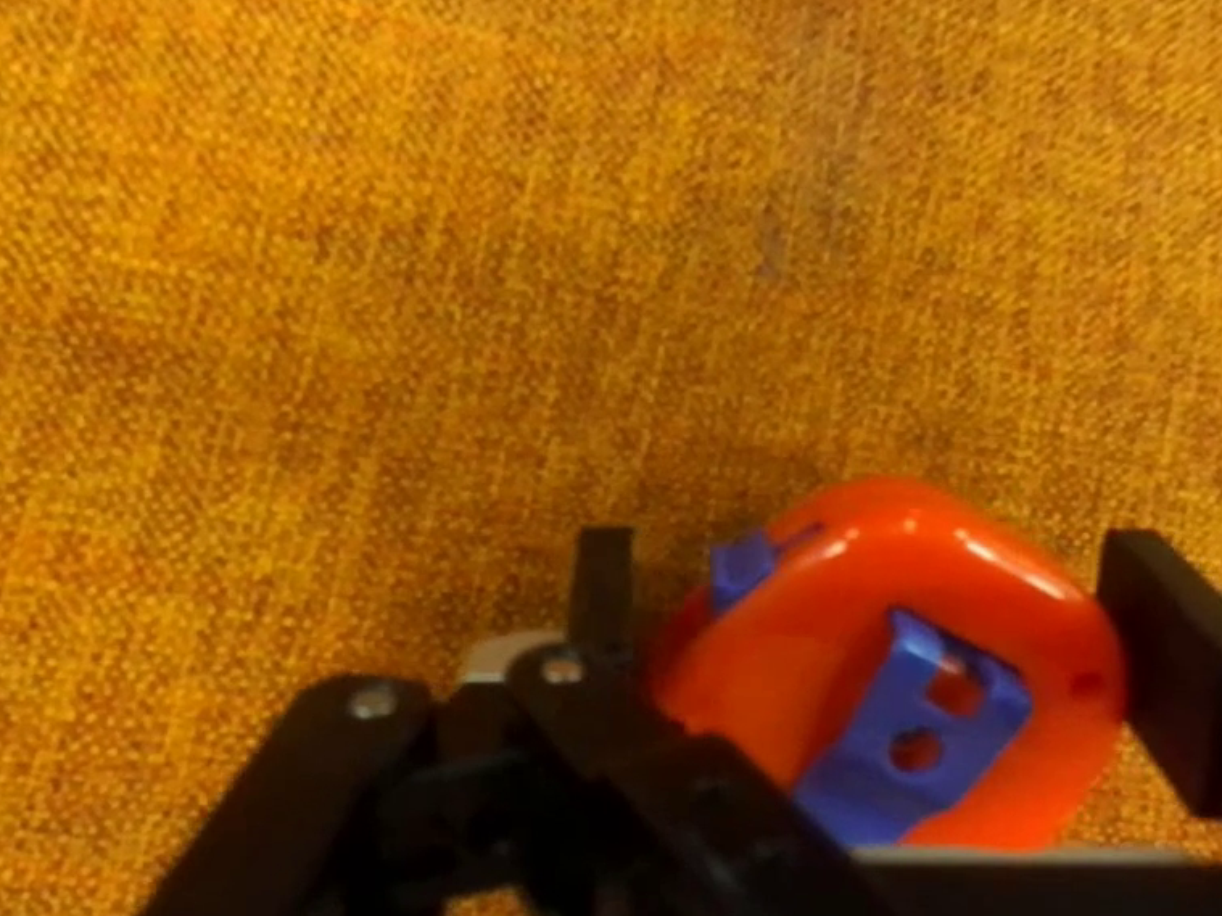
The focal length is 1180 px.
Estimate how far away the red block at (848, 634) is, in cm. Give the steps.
Actual size ≈ 5.6 cm
Edge pixels: (718, 547), (1086, 793)
Size in pixels = √((1086 − 718)² + (793 − 547)²) = 443 px
Distance = focal length × actual size ÷ size in pixels = 1180 × 5.6 ÷ 443 = 14.9 cm
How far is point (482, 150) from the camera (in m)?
0.176
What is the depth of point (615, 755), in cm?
10.2
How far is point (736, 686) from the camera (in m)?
0.146
